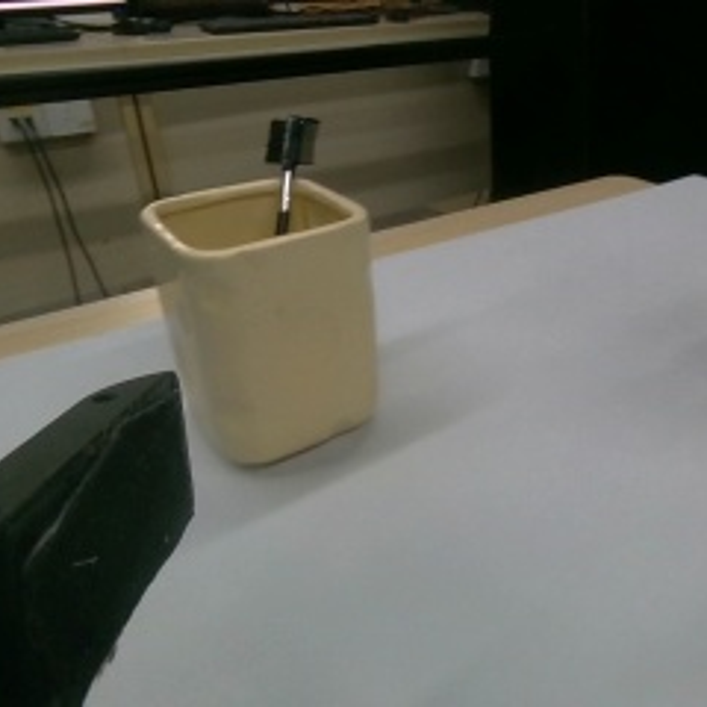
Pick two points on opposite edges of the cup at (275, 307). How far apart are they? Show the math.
Actual span: about 12.9 cm
Endpoints: (247, 185), (307, 446)
Span in the image = sqrt((307 - 247)^2 + (446 - 185)^2) = 268 px
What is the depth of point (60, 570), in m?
0.063
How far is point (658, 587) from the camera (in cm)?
23.8
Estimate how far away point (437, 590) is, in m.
0.238
